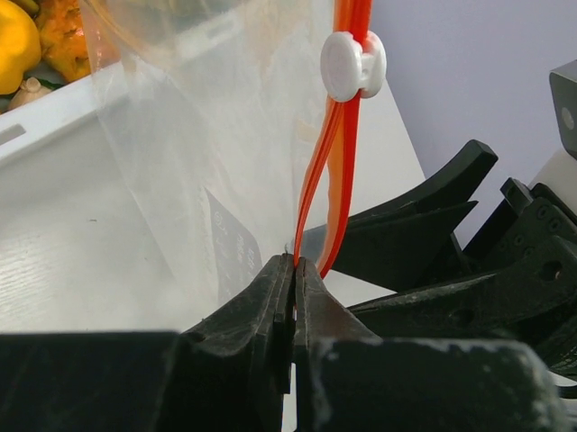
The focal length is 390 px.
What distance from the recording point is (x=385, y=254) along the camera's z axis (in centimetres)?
22.1

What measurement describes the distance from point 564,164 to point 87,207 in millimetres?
389

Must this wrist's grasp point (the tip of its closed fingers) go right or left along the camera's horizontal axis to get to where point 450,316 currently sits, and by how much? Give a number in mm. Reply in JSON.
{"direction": "right", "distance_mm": 58}

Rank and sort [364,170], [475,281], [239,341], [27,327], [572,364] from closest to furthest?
[239,341] → [475,281] → [572,364] → [27,327] → [364,170]

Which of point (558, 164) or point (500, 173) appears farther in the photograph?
point (500, 173)

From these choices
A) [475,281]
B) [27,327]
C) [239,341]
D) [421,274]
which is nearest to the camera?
[239,341]

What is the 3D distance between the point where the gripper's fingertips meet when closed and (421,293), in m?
0.051

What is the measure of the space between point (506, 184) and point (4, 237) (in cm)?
38.7

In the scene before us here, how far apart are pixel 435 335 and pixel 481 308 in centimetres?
2.0

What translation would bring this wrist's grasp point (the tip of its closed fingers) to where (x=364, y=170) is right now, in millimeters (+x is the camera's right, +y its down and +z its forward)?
(126, -95, 505)

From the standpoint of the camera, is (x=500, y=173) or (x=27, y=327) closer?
(x=27, y=327)

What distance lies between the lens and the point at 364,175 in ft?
2.137

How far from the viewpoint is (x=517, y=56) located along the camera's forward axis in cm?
63.0

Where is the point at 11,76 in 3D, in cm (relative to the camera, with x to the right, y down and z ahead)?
(-20.4, -10.3, 29.8)

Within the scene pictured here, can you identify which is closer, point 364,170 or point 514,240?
point 514,240

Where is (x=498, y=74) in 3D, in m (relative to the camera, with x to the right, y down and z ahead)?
(0.362, -0.245, 0.655)

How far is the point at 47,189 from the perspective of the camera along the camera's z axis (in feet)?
1.224

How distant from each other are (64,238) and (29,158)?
0.261 feet

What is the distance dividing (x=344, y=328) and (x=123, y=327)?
0.356 m

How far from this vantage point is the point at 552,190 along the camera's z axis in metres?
0.175

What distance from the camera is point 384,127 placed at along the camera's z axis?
28.36 inches

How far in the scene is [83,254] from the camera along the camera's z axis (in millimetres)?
377

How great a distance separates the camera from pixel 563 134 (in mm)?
168

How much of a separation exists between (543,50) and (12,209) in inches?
29.17

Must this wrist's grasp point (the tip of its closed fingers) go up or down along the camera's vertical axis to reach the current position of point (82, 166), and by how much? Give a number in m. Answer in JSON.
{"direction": "up", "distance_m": 0.068}

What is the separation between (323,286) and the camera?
11.0cm

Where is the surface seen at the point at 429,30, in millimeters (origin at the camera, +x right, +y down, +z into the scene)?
(263, -347, 716)
